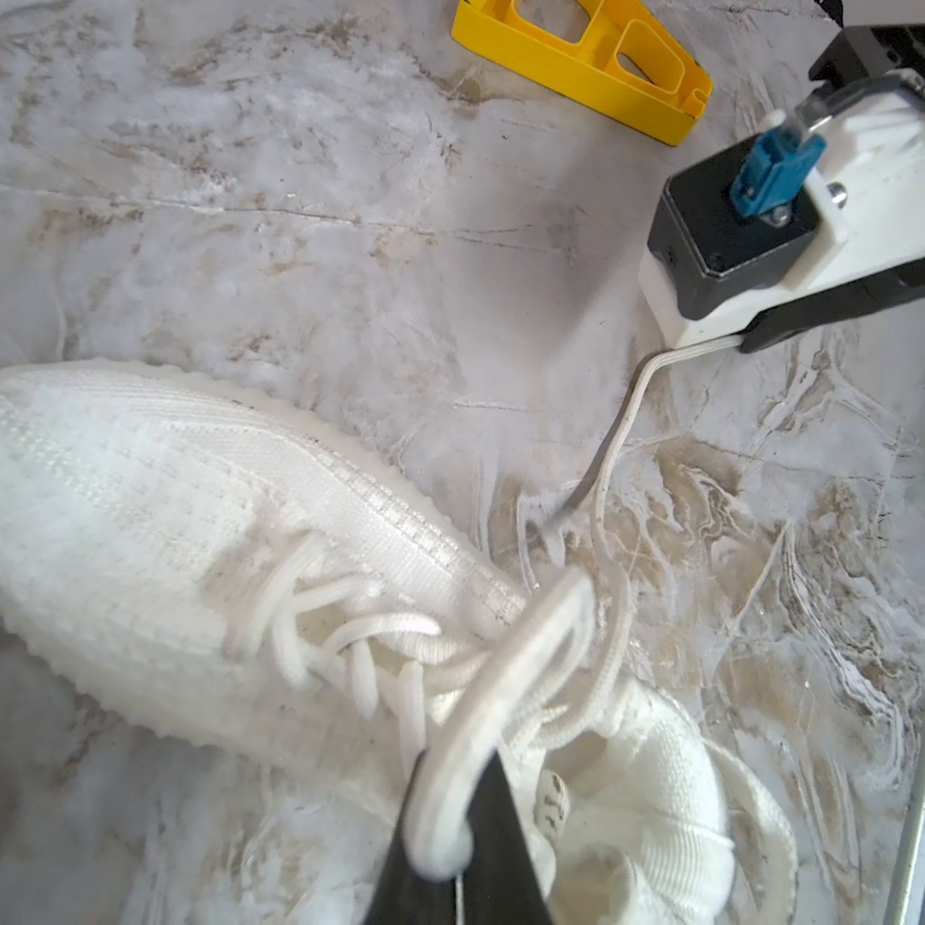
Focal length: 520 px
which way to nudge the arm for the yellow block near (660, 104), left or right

Pretty sure it's right.

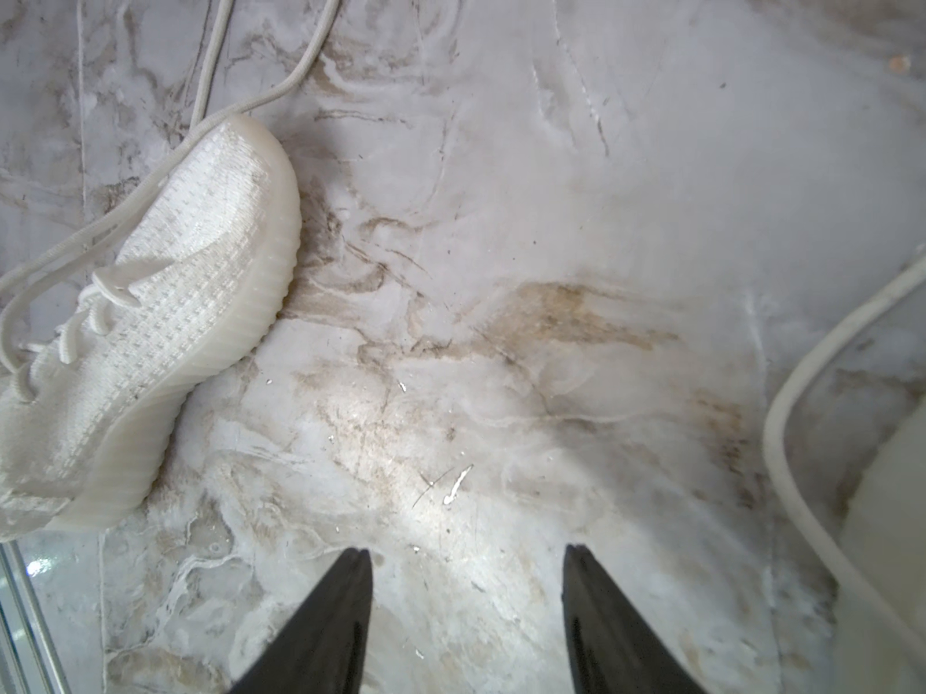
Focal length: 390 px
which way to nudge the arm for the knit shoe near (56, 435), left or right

Pretty sure it's left.

